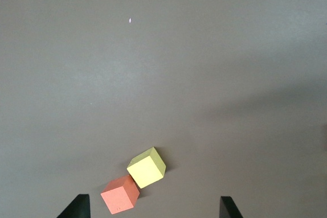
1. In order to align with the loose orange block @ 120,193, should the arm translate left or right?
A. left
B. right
A
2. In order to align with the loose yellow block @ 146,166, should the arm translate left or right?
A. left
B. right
A
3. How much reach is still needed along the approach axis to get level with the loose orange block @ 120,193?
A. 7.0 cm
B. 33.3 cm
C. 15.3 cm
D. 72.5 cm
B
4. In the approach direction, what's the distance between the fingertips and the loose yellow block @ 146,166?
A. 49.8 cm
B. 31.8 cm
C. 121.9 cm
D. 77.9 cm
B
